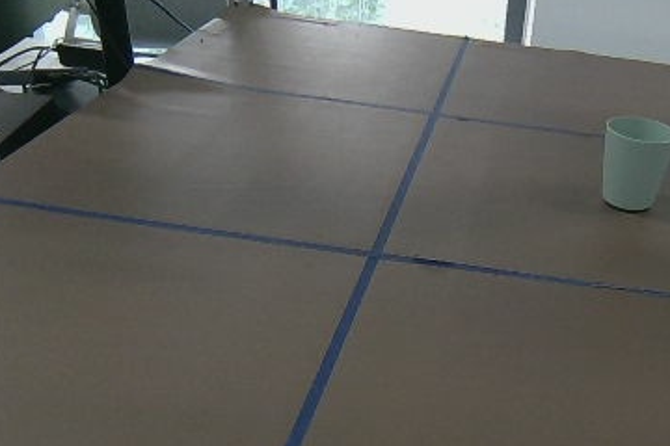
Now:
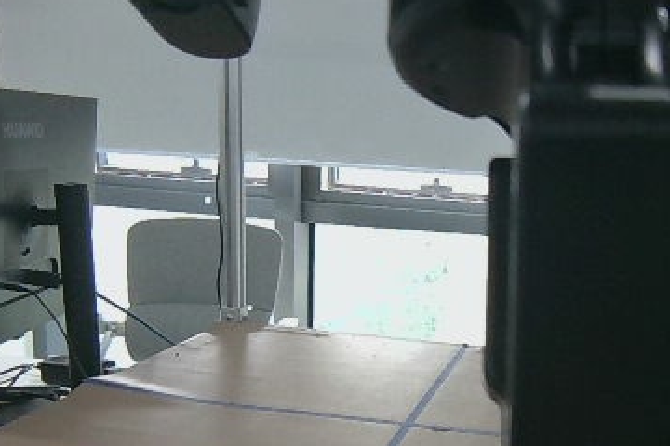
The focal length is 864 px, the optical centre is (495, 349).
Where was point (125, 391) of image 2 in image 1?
[171, 76]
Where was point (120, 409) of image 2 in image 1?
[172, 93]
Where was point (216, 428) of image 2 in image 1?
[269, 113]
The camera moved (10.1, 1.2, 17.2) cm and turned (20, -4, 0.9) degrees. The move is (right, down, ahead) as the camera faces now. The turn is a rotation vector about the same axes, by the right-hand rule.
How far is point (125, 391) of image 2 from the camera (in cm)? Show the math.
Match in image 1: (171, 76)
Lens distortion: small
With the camera's turn undone = (171, 76) rotated by (-20, 4, -0.9) degrees = (250, 393)
Disparity in x = 250 − 125 = 125 px
Pixels from centre = 250 − 495 = -245 px
Depth = (focal length × move right − pixels from centre × move ahead) / disparity = (864 × 10.1 − (-245) × 17.2) / 125 = (8726.4 − (-4214)) / 125 = 12940.4 / 125 = 103.5 cm
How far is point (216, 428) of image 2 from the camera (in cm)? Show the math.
Match in image 1: (269, 113)
Lens distortion: small
With the camera's turn undone = (269, 113) rotated by (-20, 4, -0.9) degrees = (338, 425)
Disparity in x = 338 − 216 = 122 px
Pixels from centre = 338 − 495 = -157 px
Depth = (focal length × move right − pixels from centre × move ahead) / disparity = (864 × 10.1 − (-157) × 17.2) / 122 = (8726.4 − (-2700.4)) / 122 = 11426.8 / 122 = 93.7 cm
